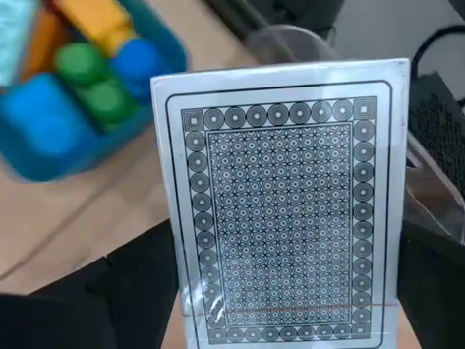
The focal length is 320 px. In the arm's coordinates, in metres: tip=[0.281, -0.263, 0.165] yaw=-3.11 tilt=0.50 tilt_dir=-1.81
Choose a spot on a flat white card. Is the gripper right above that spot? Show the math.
Flat white card: at (283, 193)
Where the gripper would land: (281, 229)
Offset right in the picture: about -0.005 m
Offset up in the picture: about 0.010 m
Picture right, in the arm's axes = (cos(yaw), sin(yaw)) = (cos(-3.11), sin(-3.11)) = (-1.000, -0.032)
Picture up, in the arm's axes = (-sin(yaw), cos(yaw)) = (0.032, -1.000)
Move = offset right * picture right + offset up * picture up = -0.005 * (-1.000, -0.032) + 0.010 * (0.032, -1.000) = (0.005, -0.010) m
New position = tip + move = (0.281, -0.263) + (0.005, -0.010) = (0.286, -0.273) m
Length of the move = sqrt(0.005^2 + (-0.010)^2) = 0.011 m
Lined up (within 0.02 m)? 0.011 < 0.02, so yes
